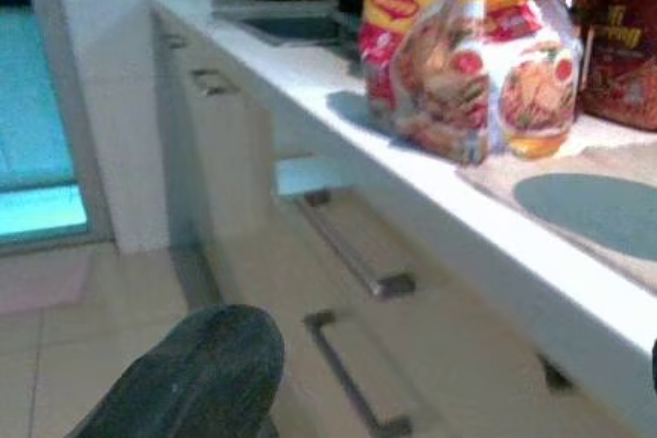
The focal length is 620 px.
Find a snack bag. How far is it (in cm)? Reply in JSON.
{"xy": [469, 44], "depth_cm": 34.2}
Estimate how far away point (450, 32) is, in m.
0.350
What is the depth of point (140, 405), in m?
0.067
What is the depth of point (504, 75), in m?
0.351
